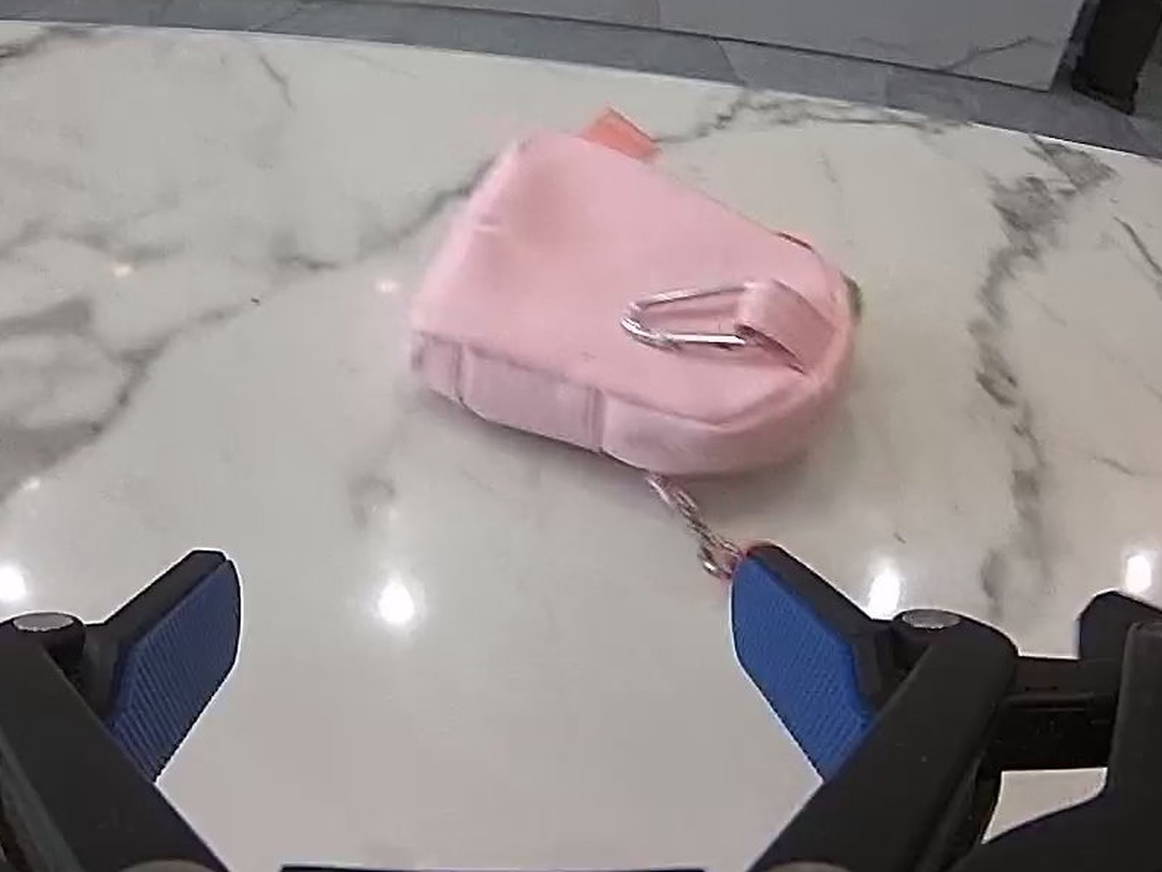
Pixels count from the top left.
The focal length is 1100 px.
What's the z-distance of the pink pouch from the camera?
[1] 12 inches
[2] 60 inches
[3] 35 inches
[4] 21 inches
[1] 12 inches

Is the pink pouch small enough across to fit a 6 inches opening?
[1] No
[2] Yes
[2] Yes

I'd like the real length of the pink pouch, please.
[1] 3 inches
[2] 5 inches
[2] 5 inches

